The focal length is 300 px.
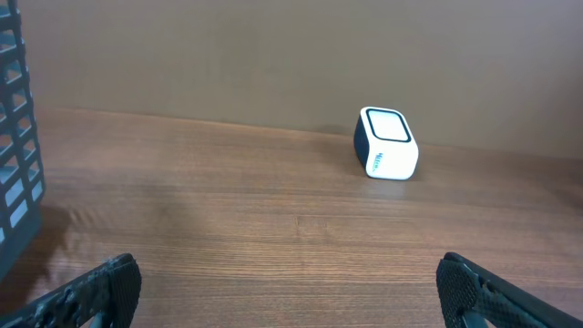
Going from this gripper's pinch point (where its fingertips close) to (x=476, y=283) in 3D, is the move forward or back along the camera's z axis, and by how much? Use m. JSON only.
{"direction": "back", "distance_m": 0.019}

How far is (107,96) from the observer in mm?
566

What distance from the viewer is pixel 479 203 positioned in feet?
1.599

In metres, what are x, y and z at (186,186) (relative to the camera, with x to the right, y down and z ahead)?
(-0.147, 0.030, 0.410)

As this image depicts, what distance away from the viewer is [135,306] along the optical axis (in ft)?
0.305

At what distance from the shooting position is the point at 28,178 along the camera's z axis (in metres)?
0.266

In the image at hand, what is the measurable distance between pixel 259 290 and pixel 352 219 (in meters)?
0.170

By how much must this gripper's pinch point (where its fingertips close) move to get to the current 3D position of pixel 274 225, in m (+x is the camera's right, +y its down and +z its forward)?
(-0.021, 0.042, 0.273)

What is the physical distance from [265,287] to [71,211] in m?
0.241

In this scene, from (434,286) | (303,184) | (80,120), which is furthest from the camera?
(80,120)

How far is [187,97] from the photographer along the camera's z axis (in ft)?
1.904

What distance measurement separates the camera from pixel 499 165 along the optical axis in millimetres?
640

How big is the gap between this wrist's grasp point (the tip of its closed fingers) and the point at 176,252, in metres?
0.252

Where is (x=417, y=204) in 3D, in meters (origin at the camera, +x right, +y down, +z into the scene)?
(0.195, 0.062, 0.456)

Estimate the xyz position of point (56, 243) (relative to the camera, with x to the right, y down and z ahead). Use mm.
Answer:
(-237, 80, 295)

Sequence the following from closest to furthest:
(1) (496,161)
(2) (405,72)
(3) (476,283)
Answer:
(3) (476,283) → (2) (405,72) → (1) (496,161)

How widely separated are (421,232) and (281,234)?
0.193 meters

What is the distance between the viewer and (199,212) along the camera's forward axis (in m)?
0.368

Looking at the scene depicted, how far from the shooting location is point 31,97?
10.19 inches

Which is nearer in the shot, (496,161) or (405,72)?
(405,72)

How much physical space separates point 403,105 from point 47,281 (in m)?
0.629

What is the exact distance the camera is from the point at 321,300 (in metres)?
0.286

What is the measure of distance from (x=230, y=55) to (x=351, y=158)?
29.6 centimetres

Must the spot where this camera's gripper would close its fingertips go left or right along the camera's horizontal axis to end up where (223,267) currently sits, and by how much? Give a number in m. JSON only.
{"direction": "left", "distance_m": 0.069}

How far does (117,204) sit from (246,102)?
0.319m

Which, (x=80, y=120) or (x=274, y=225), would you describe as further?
(x=80, y=120)

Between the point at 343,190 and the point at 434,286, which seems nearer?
the point at 434,286
